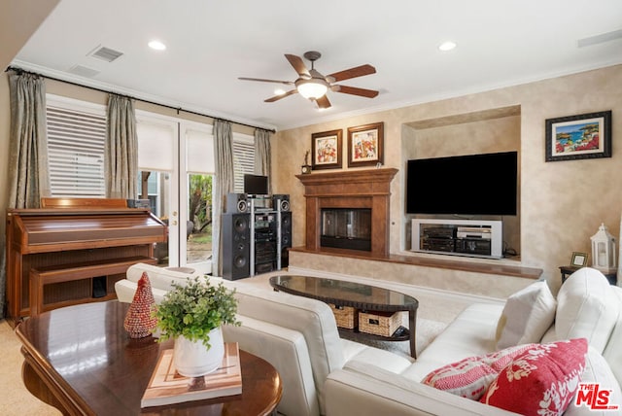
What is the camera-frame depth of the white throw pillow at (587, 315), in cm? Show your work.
Opposite edges: (589, 267), (564, 339)
True size parallel to the image plane ≈ 30.1 cm
Size in pixels = √((589 − 564)² + (339 − 267)²) = 76 px
Focal length ≈ 330 px
Distance from the camera = focal length × true size / size in pixels = 330 × 30.1 / 76 = 130.7 cm
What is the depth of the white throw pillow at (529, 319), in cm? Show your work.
Opposite edges: (533, 283), (533, 343)
True size parallel to the image plane ≈ 29.2 cm
Size in pixels = 343 − 283 = 60 px
Distance from the camera = focal length × true size / size in pixels = 330 × 29.2 / 60 = 160.6 cm
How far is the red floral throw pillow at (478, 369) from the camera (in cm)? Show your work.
Opposite edges: (424, 384), (534, 344)
True size parallel to the image plane ≈ 38.6 cm
Size in pixels = √((534 − 424)² + (384 − 344)²) = 117 px
Distance from the camera = focal length × true size / size in pixels = 330 × 38.6 / 117 = 108.9 cm
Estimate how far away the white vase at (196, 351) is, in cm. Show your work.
Opposite edges: (173, 352), (224, 352)
True size parallel to the image plane ≈ 15.1 cm
Size in pixels = 224 − 173 = 51 px
Distance from the camera = focal length × true size / size in pixels = 330 × 15.1 / 51 = 97.7 cm
